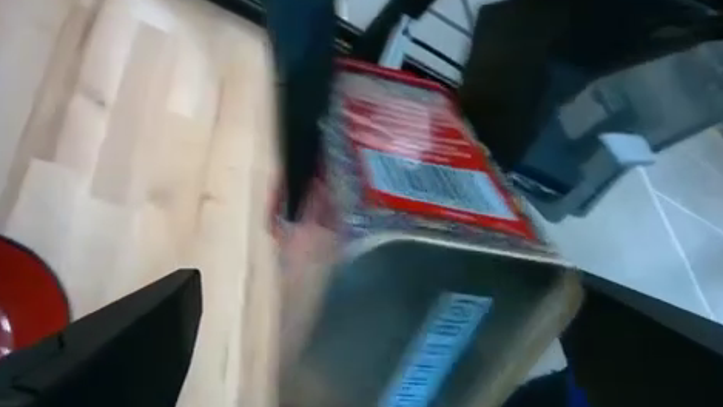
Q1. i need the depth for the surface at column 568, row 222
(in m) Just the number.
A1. 2.691

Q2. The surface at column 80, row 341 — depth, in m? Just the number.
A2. 0.069

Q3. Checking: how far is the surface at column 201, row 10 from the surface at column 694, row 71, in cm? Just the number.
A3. 156.7

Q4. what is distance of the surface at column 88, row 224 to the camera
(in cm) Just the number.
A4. 35.9

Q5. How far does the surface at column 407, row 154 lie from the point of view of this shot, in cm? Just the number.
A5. 10.0

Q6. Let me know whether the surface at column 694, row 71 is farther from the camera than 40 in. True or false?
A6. true

